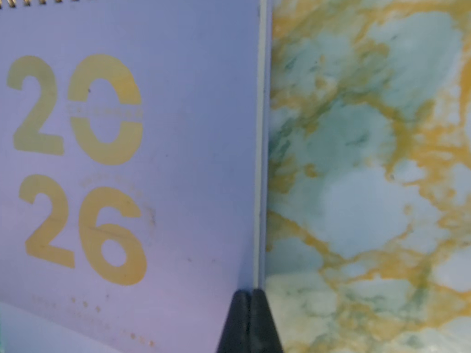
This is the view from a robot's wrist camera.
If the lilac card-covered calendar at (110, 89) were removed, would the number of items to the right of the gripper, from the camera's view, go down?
no
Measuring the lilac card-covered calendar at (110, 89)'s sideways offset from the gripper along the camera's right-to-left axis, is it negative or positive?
positive
